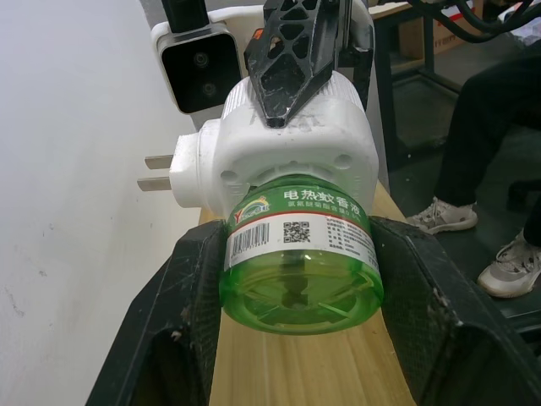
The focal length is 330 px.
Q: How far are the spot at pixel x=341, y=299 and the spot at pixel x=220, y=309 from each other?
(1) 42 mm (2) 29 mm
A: (2)
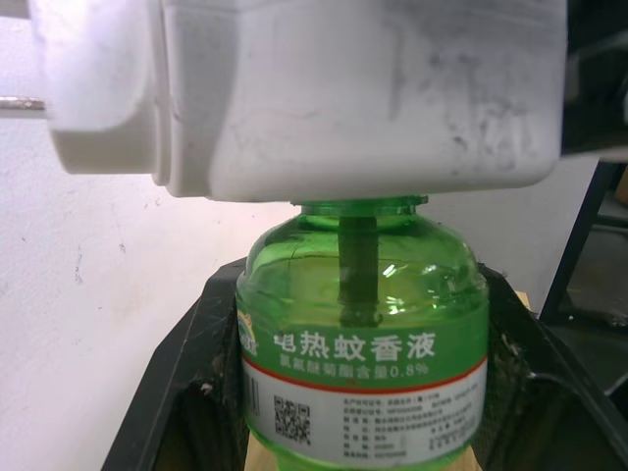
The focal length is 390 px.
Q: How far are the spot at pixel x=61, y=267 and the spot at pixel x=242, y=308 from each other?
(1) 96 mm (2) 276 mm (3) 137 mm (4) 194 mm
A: (4)
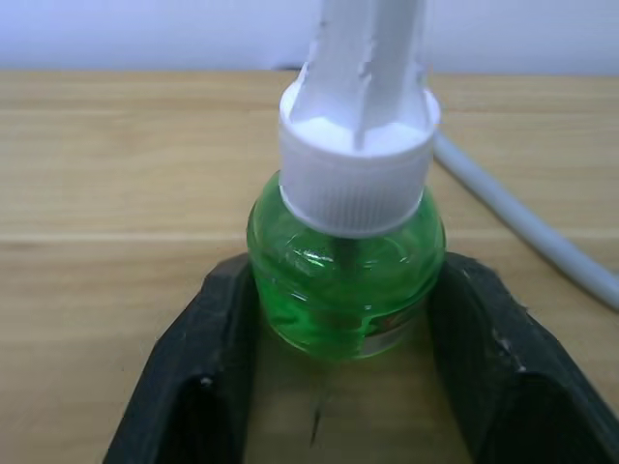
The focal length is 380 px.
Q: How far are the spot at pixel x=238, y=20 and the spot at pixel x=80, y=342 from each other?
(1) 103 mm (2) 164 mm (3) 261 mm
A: (2)
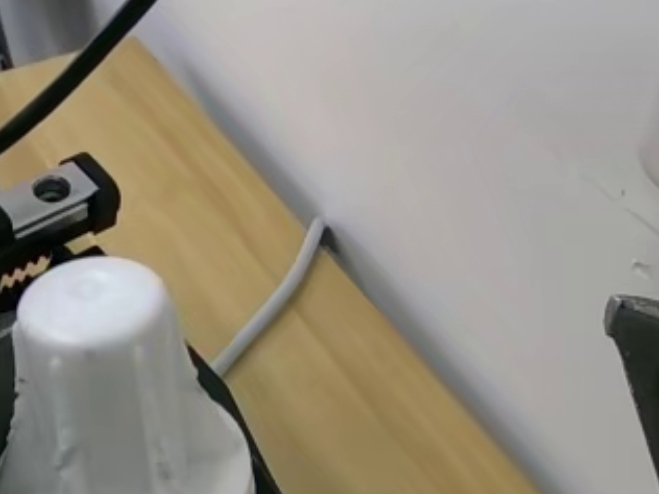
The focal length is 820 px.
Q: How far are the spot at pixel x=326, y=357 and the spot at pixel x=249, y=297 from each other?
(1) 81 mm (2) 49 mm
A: (2)
